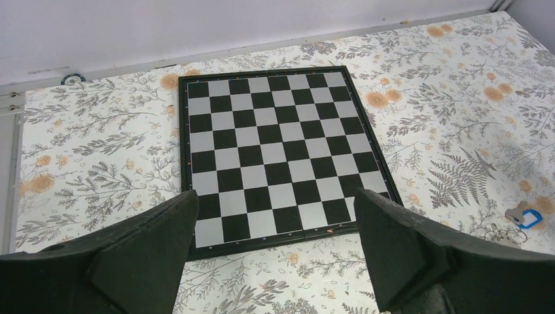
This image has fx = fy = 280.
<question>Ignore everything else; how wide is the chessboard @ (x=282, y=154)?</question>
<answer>31.2 cm</answer>
